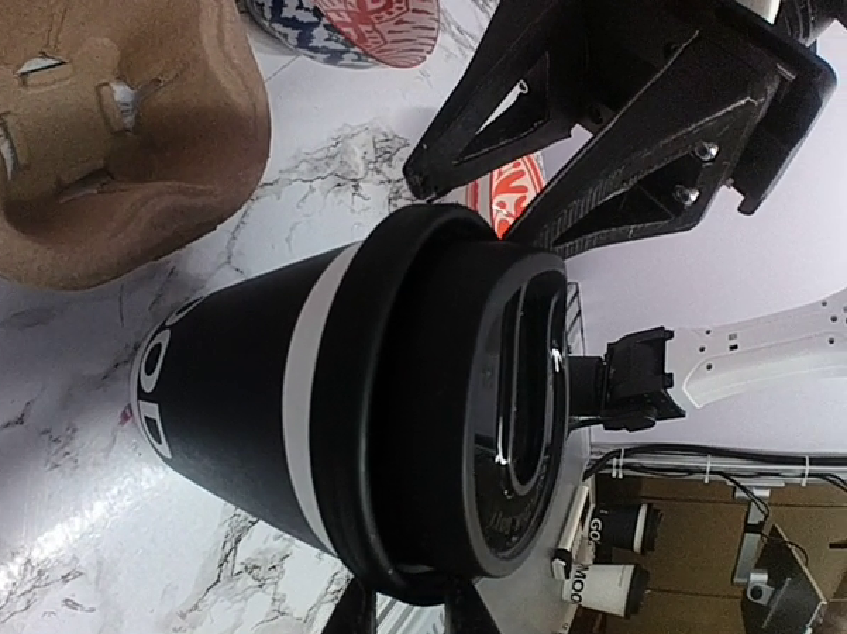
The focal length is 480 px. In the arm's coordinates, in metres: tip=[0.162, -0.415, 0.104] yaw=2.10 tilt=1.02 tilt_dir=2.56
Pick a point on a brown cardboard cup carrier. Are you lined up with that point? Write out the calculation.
Brown cardboard cup carrier: pixel (109, 120)
Going straight down, the gripper lands at: (173, 494)
Offset right in the picture ≈ -0.025 m
Offset up in the picture ≈ 0.129 m
Picture right, in the arm's axes = (cos(yaw), sin(yaw)) = (cos(2.10), sin(2.10)) = (-0.505, 0.863)
Picture up, in the arm's axes = (-sin(yaw), cos(yaw)) = (-0.863, -0.505)
Move = offset right × picture right + offset up × picture up = -0.025 × (-0.505, 0.863) + 0.129 × (-0.863, -0.505) = (-0.099, -0.087) m
New position = tip + move = (0.162, -0.415) + (-0.099, -0.087) = (0.063, -0.502) m
Distance to move = √((-0.099)² + (-0.087)²) = 0.132 m
Lined up (within 0.02 m)? 0.132 ≥ 0.02, so no
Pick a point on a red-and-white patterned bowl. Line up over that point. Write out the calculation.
Red-and-white patterned bowl: pixel (398, 31)
Going straight down, the gripper lands at: (173, 494)
Offset right in the picture ≈ 0.097 m
Offset up in the picture ≈ 0.207 m
Picture right, in the arm's axes = (cos(yaw), sin(yaw)) = (cos(2.10), sin(2.10)) = (-0.505, 0.863)
Picture up, in the arm's axes = (-sin(yaw), cos(yaw)) = (-0.863, -0.505)
Move = offset right × picture right + offset up × picture up = 0.097 × (-0.505, 0.863) + 0.207 × (-0.863, -0.505) = (-0.228, -0.021) m
New position = tip + move = (0.162, -0.415) + (-0.228, -0.021) = (-0.066, -0.436) m
Distance to move = √((-0.228)² + (-0.021)²) = 0.229 m
Already lined up (within 0.02 m)? 0.229 ≥ 0.02, so no
